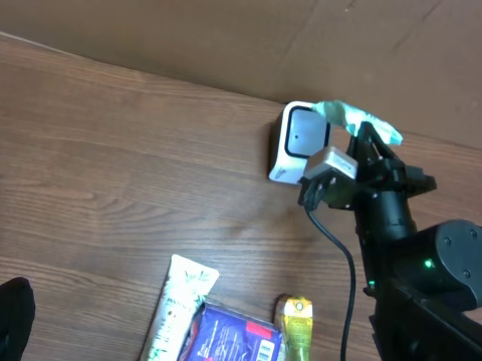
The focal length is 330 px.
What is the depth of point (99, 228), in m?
0.519
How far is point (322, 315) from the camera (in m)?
0.519
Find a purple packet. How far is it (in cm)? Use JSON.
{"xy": [230, 337], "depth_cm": 43.7}
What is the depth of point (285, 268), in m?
0.536
